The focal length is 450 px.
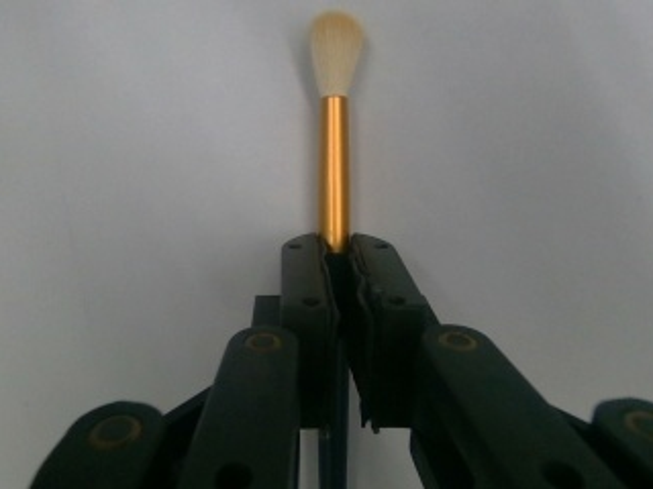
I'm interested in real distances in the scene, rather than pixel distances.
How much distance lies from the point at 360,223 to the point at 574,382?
6.9cm

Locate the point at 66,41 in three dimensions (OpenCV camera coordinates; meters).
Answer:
(-0.063, -0.049, 0.102)

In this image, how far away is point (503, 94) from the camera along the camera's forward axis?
10.8 centimetres

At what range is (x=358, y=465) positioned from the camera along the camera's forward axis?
0.11m

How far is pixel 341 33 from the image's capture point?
93 mm

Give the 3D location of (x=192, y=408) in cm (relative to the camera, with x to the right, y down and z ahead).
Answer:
(-1.9, 2.3, 6.2)

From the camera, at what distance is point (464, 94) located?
108 mm

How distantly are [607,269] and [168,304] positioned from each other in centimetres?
11.0

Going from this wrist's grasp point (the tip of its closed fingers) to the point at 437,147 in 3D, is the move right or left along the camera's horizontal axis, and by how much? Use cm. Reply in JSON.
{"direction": "right", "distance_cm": 2.5}

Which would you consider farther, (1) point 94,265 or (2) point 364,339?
(1) point 94,265

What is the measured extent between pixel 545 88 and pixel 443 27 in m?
0.03

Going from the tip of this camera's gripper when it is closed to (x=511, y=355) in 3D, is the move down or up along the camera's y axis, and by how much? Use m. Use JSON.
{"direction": "down", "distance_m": 0.022}

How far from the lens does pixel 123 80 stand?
4.08 inches

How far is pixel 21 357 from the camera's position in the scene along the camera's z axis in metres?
0.11

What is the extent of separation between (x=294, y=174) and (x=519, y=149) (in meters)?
0.05

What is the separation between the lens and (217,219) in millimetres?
108

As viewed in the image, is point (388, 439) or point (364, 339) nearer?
point (364, 339)

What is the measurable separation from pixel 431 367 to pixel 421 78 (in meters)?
0.07

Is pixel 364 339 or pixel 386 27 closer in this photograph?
pixel 364 339

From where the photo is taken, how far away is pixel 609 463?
54 millimetres

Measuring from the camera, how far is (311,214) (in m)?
0.11

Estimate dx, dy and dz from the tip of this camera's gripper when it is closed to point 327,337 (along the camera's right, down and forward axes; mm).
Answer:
(-1, 8, -41)

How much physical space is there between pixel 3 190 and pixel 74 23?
4.5 cm

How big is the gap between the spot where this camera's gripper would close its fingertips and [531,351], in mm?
54

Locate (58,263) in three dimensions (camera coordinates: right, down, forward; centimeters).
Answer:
(-6.8, 0.5, 10.7)
